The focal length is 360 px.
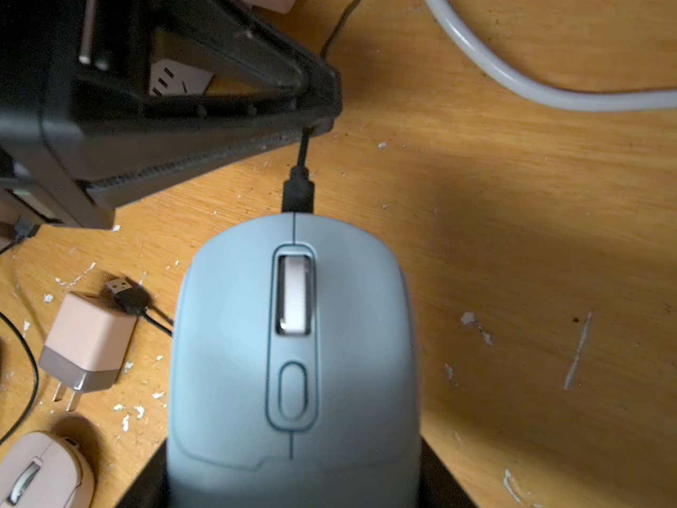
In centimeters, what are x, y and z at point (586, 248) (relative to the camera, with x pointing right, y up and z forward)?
(10.2, 0.2, 17.1)

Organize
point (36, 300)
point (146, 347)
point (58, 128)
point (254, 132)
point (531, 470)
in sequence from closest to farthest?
point (58, 128) < point (254, 132) < point (531, 470) < point (146, 347) < point (36, 300)

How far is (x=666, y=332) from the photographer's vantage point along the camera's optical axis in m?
0.161

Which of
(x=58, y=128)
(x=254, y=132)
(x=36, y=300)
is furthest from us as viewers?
(x=36, y=300)

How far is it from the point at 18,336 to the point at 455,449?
267 mm

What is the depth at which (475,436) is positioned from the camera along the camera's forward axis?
16.5 centimetres

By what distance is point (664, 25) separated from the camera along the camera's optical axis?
0.182 m

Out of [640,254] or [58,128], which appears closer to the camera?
[58,128]

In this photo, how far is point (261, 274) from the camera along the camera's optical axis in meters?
0.073

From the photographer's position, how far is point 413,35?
203 mm

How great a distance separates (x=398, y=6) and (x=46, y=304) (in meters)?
0.288

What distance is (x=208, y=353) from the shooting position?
0.224 ft

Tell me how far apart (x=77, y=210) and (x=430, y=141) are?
0.161 meters

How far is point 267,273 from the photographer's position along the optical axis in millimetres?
74

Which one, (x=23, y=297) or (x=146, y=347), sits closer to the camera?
(x=146, y=347)

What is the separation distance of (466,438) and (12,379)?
0.286 m

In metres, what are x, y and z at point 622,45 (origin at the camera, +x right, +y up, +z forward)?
(0.125, 0.088, 0.184)

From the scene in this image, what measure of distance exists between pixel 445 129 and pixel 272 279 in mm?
149

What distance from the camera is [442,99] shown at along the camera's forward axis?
0.194m

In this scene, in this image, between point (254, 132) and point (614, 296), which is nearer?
point (254, 132)

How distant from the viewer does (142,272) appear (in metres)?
0.210

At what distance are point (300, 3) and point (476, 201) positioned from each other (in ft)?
0.514

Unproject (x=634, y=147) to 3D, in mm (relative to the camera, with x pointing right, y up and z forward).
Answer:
(123, 43, 175)
